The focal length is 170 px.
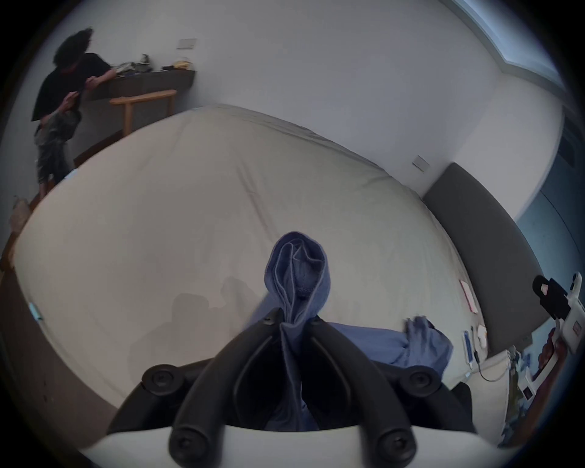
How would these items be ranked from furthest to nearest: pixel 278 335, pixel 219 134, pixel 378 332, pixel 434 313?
pixel 219 134
pixel 434 313
pixel 378 332
pixel 278 335

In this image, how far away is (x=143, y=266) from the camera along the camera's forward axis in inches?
8.49

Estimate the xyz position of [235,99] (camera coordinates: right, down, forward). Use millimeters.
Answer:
(-422, -1004, 986)

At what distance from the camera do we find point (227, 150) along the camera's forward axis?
0.531 meters

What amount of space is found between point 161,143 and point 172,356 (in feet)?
2.078

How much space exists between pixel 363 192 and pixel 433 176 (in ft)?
3.770

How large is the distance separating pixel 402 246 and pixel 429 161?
1.179 metres

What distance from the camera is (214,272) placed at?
26.8 cm

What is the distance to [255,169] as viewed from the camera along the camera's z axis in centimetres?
51.2

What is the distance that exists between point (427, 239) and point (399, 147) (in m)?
0.828

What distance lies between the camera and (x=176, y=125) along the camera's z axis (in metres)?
0.549

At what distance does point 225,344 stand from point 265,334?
0.184 m

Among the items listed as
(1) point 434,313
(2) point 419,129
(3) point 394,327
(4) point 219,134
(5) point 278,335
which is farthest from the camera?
(2) point 419,129

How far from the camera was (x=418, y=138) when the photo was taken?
1.008 metres

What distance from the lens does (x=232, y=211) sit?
1.205 ft

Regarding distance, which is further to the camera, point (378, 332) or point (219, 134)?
point (219, 134)

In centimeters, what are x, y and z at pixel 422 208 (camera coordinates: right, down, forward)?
(103.0, -21.0, 111.2)

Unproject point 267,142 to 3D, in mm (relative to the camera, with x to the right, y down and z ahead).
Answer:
(-110, -411, 695)

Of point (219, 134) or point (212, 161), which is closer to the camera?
point (212, 161)

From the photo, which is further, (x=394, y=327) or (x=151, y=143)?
(x=151, y=143)

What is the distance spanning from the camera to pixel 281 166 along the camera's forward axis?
1.921 feet

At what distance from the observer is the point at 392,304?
14.45 inches

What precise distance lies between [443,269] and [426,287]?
31.1cm
